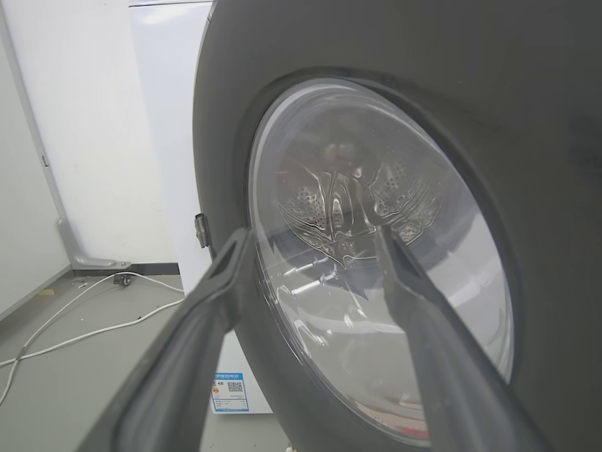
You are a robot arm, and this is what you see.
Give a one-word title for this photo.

Laundry

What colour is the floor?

The floor is grey.

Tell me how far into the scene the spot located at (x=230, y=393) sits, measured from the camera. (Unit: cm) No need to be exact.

Approximately 62 cm.

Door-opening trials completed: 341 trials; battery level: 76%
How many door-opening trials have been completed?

341 trials

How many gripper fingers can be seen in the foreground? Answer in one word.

Two

